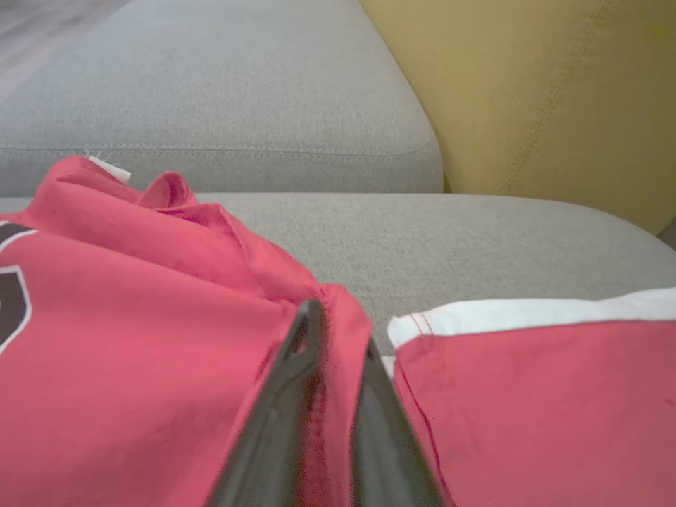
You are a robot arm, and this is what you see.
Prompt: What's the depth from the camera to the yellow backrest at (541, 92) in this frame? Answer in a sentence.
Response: That's 36.8 cm.

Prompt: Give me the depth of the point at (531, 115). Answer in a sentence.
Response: It's 38.3 cm away.

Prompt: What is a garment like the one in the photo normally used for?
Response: It is normally worn on the body as clothing.

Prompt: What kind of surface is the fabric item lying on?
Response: It is lying on a grey upholstered surface that looks like a sofa.

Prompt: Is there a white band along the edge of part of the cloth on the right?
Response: Yes, there is.

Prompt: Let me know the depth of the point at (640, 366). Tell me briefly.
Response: Roughly 13.1 cm from the viewpoint.

